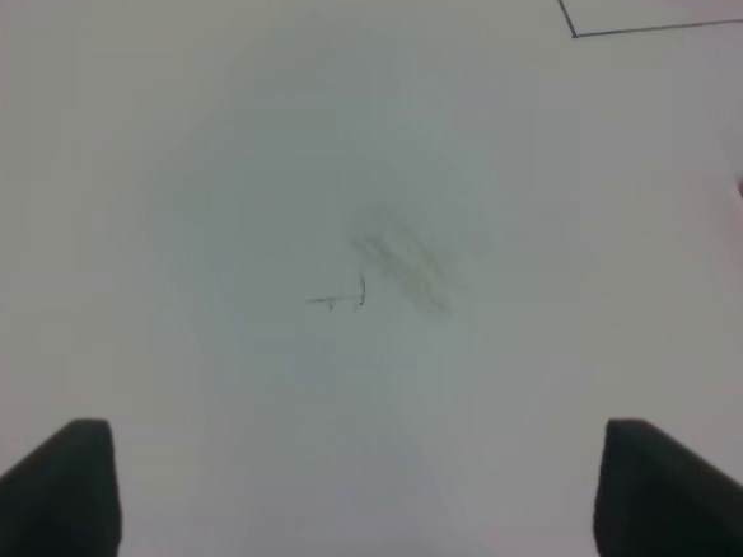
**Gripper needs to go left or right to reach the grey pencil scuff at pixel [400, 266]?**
right

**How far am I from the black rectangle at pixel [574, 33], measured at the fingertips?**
44.2 cm

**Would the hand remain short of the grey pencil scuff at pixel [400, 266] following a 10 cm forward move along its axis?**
yes

